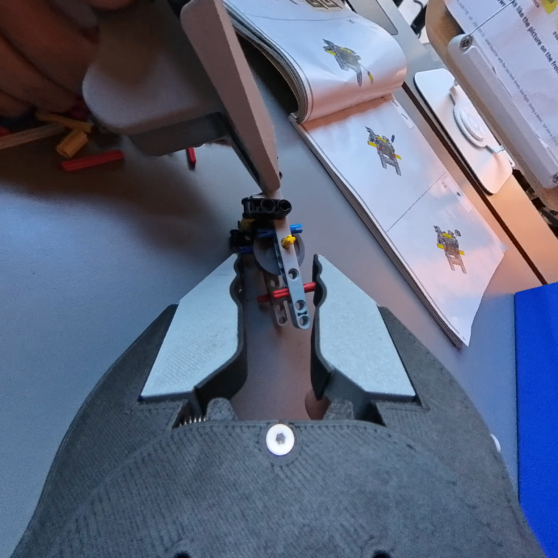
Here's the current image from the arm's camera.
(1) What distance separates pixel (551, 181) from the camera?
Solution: 282mm
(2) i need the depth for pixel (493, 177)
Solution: 384mm
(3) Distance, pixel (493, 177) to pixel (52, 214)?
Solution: 553mm
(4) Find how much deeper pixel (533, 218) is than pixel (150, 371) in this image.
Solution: 353mm
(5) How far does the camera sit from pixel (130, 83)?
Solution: 86mm
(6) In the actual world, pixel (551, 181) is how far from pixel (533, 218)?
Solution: 189mm
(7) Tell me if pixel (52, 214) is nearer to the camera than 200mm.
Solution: yes
